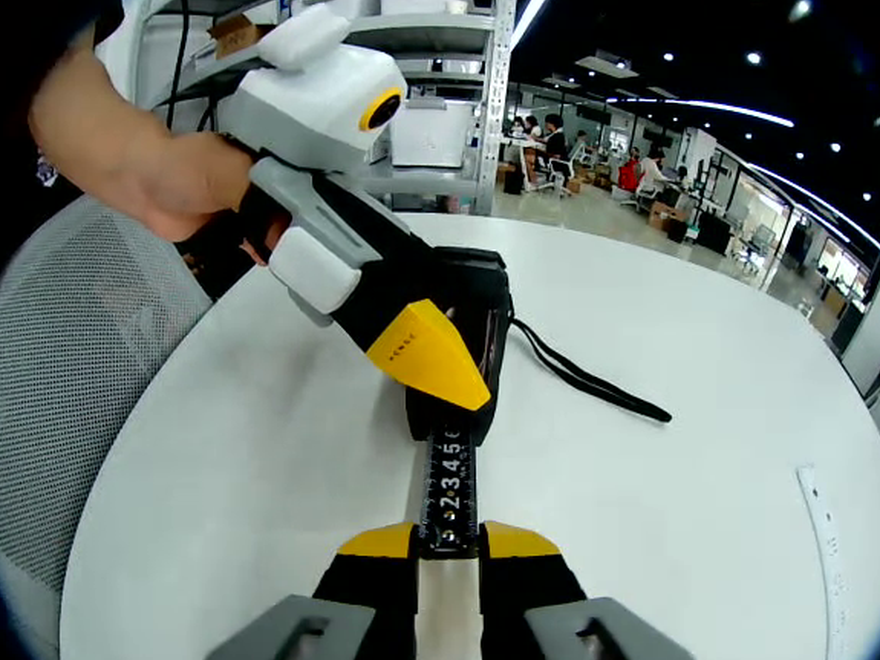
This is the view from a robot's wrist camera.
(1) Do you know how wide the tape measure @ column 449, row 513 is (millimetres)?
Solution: About 20 mm.
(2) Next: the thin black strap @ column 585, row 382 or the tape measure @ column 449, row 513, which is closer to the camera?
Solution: The tape measure.
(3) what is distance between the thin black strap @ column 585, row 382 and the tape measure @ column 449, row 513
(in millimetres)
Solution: About 139 mm.
